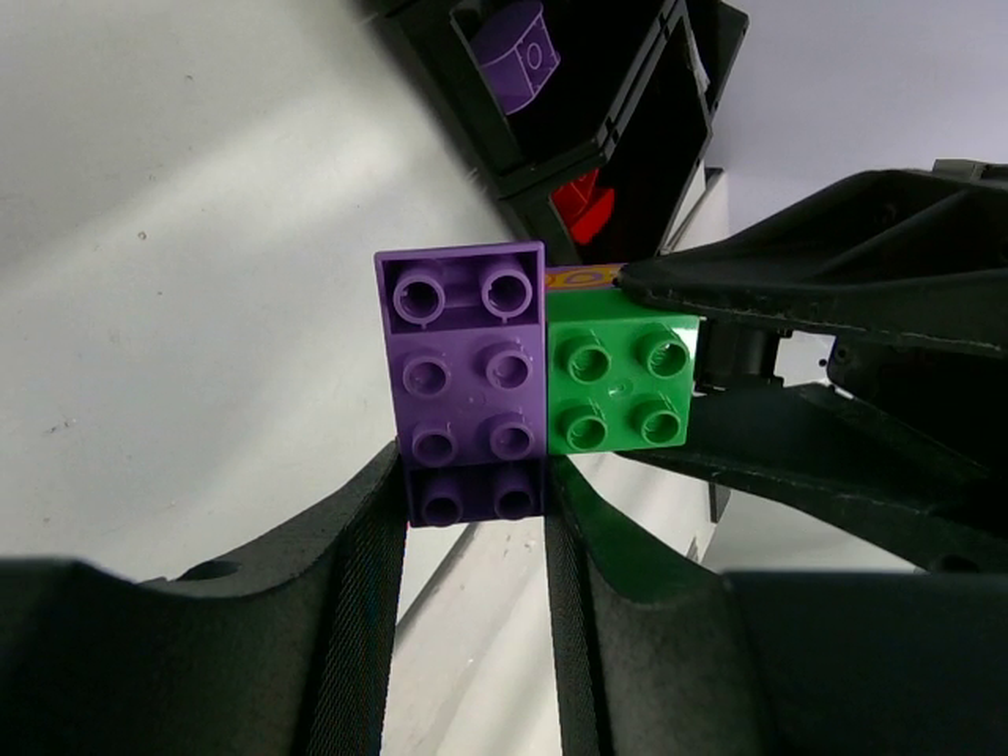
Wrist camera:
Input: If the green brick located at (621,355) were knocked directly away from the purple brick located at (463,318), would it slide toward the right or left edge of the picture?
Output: right
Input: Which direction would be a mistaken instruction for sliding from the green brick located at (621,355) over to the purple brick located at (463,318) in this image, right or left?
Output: right
